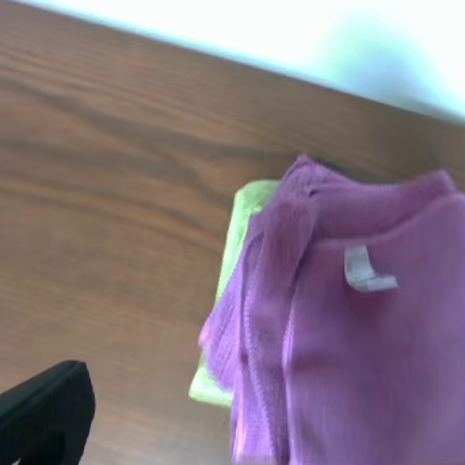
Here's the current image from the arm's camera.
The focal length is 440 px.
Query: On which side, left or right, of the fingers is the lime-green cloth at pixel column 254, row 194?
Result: Left
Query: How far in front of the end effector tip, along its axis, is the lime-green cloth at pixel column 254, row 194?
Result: 8.1 inches
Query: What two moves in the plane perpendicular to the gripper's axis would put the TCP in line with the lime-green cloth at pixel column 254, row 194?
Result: Left 0.9 inches, then down 1.5 inches
